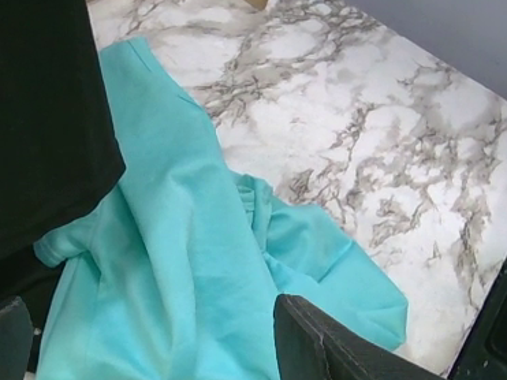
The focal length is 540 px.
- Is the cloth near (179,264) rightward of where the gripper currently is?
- Yes
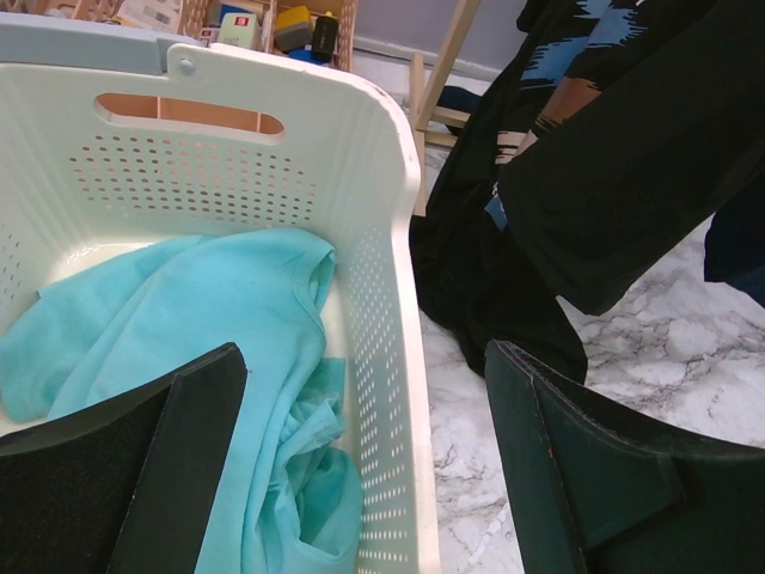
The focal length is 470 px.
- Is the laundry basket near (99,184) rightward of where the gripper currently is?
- No
